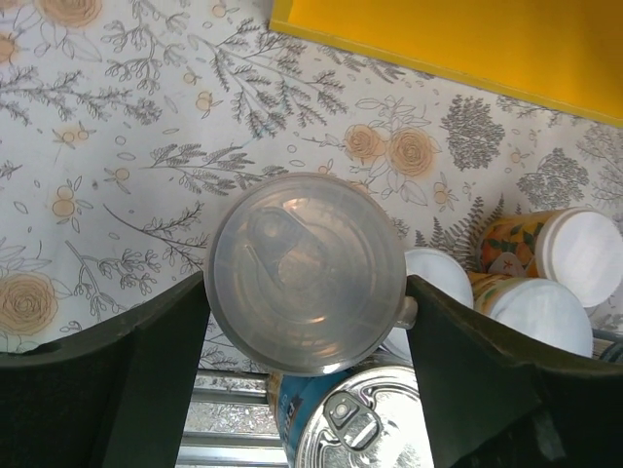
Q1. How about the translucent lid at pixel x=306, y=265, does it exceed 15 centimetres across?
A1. No.

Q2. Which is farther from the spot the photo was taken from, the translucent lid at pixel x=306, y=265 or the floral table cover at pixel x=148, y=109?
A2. The floral table cover.

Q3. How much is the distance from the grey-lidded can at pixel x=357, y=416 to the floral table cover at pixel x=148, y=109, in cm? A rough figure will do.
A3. 23 centimetres.

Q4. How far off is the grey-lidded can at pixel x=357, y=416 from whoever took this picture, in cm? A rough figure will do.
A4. 17 centimetres.

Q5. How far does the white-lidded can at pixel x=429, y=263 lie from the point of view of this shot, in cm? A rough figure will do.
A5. 23 centimetres.

